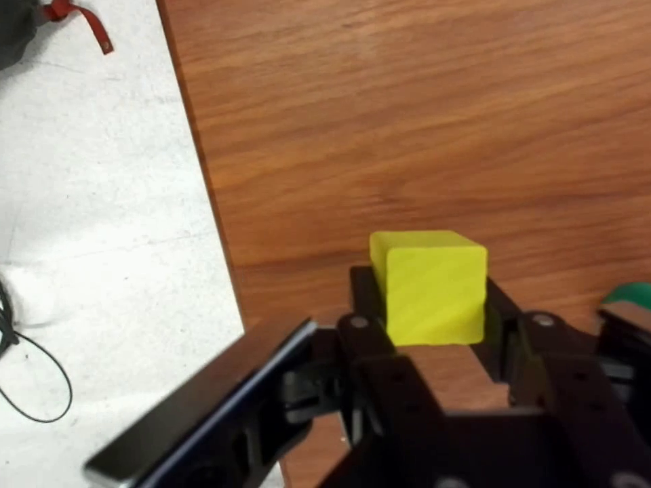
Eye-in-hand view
Seen from the camera, point [455, 355] lies at a depth of 0.240 metres.
Seen from the camera, point [162, 407] lies at a depth of 0.096 metres.
Seen from the camera, point [475, 162] lies at a depth of 0.213 metres.
Seen from the camera, point [242, 128] lies at a depth of 0.211 metres.
Seen from the camera, point [519, 259] lies at a depth of 0.223 metres.
Seen from the camera, point [139, 446] lies at a depth of 0.085 metres.
The z-distance from the camera to point [307, 371] is 0.116 metres.
